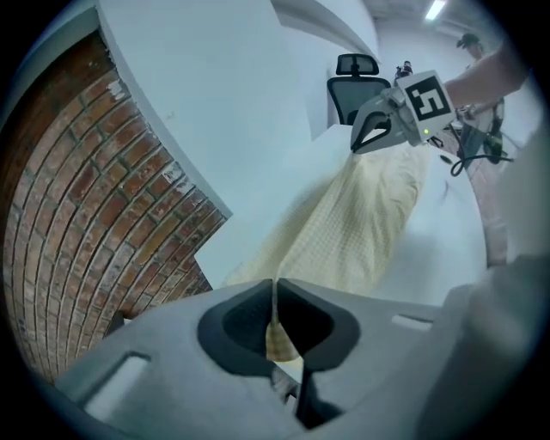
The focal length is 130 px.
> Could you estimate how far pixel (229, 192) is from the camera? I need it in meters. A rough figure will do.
Around 0.31 meters.
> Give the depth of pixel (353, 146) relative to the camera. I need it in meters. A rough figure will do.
Around 0.21 meters.
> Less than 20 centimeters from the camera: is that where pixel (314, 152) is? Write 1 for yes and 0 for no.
0
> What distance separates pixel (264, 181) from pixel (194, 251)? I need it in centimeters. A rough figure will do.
That's roughly 41 centimeters.
